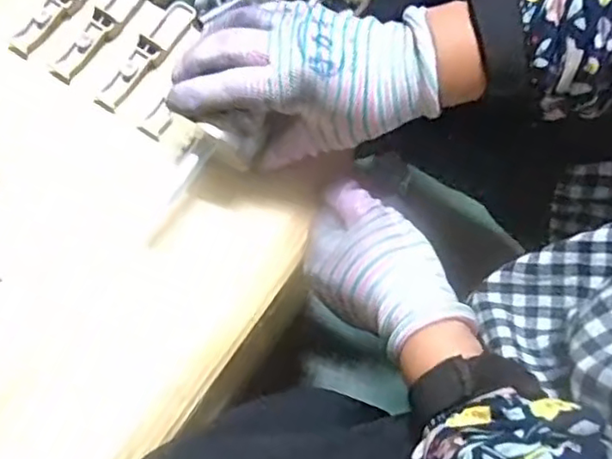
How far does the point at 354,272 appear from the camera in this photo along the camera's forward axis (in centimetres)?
37.0

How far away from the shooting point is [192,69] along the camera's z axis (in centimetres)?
36.7

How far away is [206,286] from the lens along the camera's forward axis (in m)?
0.410

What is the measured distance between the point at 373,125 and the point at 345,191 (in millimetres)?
50

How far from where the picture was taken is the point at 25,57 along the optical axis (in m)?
0.451

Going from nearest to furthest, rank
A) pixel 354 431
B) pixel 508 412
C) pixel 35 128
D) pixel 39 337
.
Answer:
pixel 508 412 → pixel 39 337 → pixel 35 128 → pixel 354 431

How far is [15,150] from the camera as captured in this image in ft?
1.391

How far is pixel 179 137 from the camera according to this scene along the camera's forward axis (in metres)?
0.436

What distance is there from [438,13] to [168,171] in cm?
19.6

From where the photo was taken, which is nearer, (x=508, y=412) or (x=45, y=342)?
(x=508, y=412)

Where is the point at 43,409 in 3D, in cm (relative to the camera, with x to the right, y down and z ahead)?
(-16.2, 11.1, 37.4)

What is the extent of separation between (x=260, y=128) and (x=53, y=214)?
154mm

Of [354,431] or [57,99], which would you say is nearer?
[57,99]

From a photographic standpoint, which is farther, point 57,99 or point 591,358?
point 57,99

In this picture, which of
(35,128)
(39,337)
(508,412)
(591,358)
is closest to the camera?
(508,412)

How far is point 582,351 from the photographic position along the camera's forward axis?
1.151 ft

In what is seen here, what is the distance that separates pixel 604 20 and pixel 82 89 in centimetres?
32.9

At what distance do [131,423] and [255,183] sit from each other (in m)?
0.172

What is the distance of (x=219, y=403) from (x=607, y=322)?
1.143 feet

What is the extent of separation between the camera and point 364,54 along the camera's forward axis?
14.15 inches

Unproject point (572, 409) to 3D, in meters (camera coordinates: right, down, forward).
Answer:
(0.126, 0.086, 0.307)

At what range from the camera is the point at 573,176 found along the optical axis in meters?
0.429

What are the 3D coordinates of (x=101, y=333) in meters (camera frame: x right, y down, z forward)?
(-0.131, 0.066, 0.394)
